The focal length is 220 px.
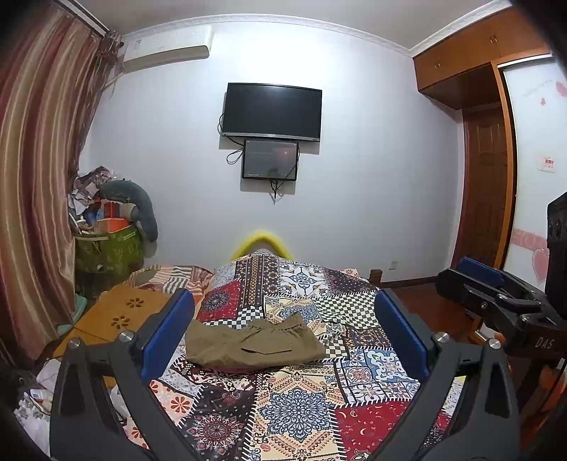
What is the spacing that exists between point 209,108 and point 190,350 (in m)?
1.64

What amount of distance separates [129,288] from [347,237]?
5.326 ft

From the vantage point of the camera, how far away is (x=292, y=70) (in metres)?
1.44

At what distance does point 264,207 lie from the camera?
65.67 inches

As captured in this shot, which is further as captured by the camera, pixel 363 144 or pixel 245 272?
pixel 363 144

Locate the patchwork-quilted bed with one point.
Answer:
(294,418)

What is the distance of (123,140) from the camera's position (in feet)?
4.53

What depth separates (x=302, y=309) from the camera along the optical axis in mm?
655

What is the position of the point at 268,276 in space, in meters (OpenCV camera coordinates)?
(-0.066, 0.193, 0.850)

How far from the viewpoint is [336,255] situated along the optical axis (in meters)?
1.83

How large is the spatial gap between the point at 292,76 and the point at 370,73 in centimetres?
74.2

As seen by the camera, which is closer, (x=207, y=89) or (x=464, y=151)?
(x=207, y=89)

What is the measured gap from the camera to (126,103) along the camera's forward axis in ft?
4.29

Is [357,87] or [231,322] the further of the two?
[357,87]

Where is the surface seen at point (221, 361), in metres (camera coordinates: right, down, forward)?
(-0.139, 0.294, 0.401)

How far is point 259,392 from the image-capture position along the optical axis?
0.33 meters

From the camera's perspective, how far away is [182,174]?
5.013 ft

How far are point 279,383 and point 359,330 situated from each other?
333 mm
